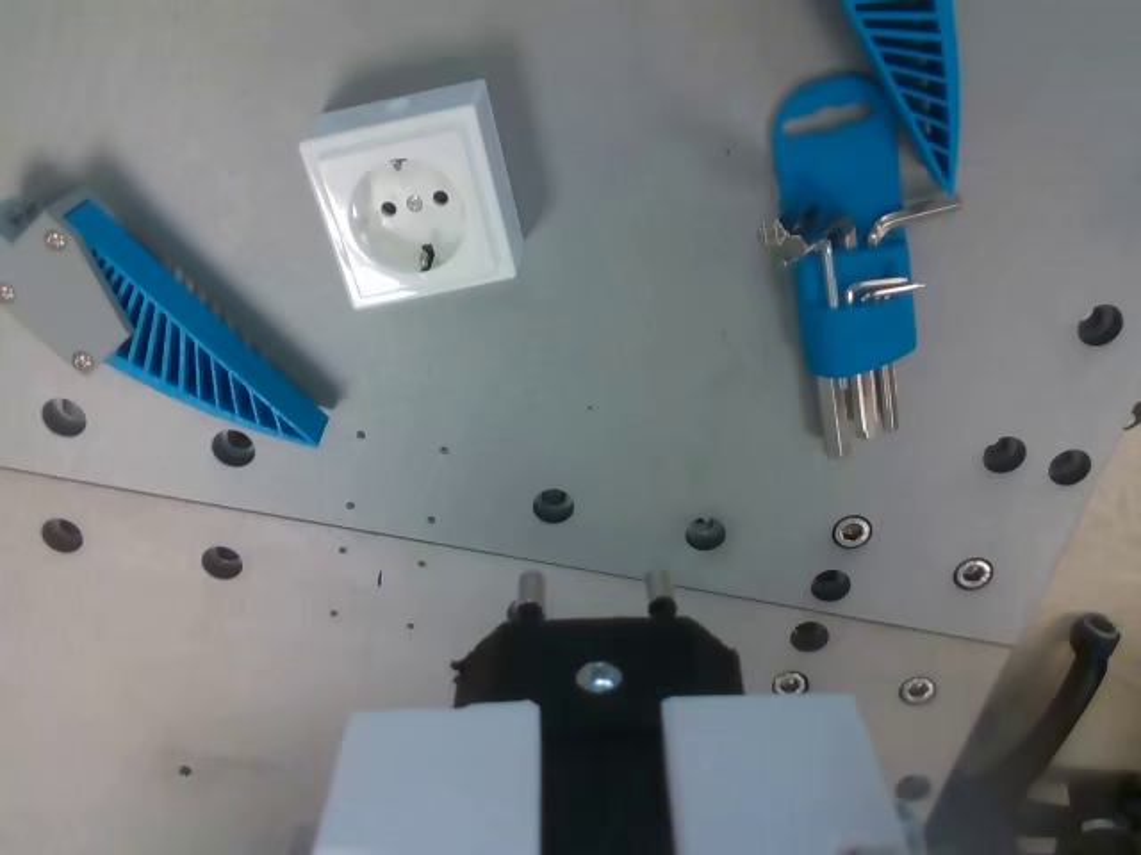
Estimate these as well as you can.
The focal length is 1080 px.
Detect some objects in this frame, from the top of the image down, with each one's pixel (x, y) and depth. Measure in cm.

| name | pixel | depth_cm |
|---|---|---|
| white power socket | [412, 193] | 38.0 |
| blue hex key set | [838, 230] | 40.7 |

